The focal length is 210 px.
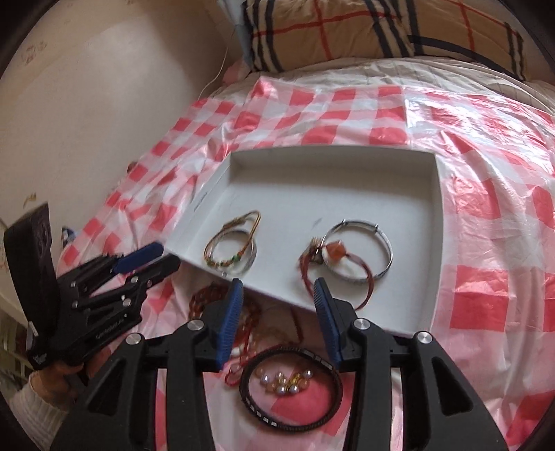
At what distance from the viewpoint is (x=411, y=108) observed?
0.294 meters

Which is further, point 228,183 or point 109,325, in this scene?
point 228,183

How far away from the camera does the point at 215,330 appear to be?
0.072 m

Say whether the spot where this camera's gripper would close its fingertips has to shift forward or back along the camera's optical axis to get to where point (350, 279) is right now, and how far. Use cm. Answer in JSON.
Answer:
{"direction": "forward", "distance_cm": 4.4}

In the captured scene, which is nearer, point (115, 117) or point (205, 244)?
point (205, 244)

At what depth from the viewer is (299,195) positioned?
25.6 cm

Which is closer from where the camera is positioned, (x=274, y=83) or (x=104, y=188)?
(x=274, y=83)

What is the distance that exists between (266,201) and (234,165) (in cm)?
10.7

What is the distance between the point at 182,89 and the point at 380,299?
106.3 centimetres

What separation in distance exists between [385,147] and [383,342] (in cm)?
21.5

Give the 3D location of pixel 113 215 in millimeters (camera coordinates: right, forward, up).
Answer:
(-396, 399, 42)

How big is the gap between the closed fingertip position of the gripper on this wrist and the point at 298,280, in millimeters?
69

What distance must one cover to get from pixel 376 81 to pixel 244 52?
1.998 ft

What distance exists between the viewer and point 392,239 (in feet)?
0.590

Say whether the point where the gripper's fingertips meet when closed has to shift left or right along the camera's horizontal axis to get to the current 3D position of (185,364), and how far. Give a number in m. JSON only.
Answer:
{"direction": "left", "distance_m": 0.030}

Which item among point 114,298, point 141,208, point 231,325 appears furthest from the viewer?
point 141,208

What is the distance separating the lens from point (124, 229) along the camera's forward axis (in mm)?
357

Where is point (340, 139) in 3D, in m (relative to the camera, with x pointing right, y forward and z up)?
(0.095, 0.296, 0.142)

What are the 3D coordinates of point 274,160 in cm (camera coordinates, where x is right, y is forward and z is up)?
(-0.6, 29.8, 10.6)

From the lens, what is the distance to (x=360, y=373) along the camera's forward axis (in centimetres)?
5.3

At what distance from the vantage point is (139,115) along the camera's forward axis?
623mm

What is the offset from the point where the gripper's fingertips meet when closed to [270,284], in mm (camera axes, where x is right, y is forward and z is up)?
(-10, 75, -14)

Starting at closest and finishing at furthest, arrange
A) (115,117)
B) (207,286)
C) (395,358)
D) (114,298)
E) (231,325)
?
1. (395,358)
2. (231,325)
3. (114,298)
4. (207,286)
5. (115,117)

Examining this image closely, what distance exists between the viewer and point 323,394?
0.412ft

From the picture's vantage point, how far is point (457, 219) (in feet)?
0.504

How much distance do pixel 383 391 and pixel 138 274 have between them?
7.05 inches
